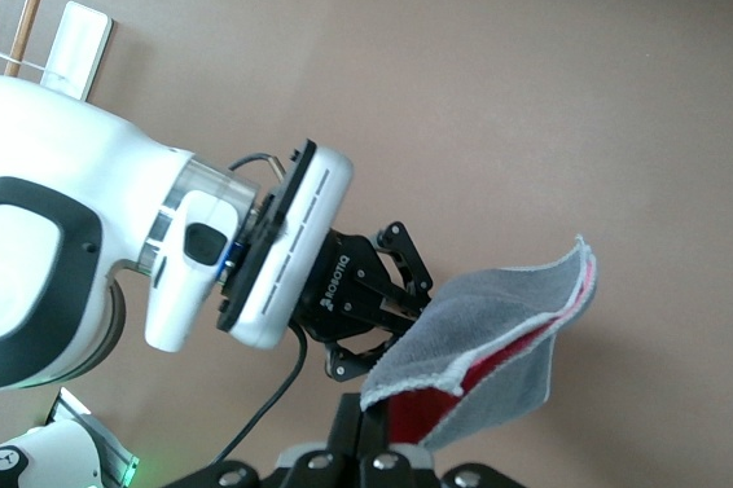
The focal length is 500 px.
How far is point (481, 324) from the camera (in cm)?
17.2
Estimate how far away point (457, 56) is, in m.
0.591
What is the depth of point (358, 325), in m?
0.351
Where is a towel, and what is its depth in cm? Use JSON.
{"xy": [468, 370], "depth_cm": 16.0}
